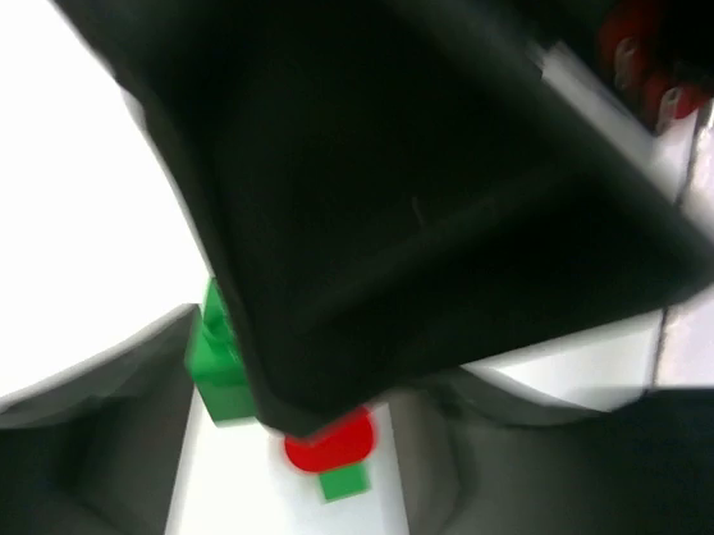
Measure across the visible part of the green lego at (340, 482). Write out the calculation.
Real span: about 3.1 cm
Opposite edges: (321, 488), (367, 475)
Apparent span = sqrt((367 - 321)^2 + (488 - 475)^2) = 48 px
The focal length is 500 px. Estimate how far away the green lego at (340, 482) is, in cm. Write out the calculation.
Depth = focal length * real span / apparent span = 500 * 3.1 / 48 = 32.3 cm
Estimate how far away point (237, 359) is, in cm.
9.7
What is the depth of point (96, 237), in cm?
36.9
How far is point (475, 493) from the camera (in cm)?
6.2
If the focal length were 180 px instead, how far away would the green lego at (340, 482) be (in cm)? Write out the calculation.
Depth = focal length * real span / apparent span = 180 * 3.1 / 48 = 11.6 cm
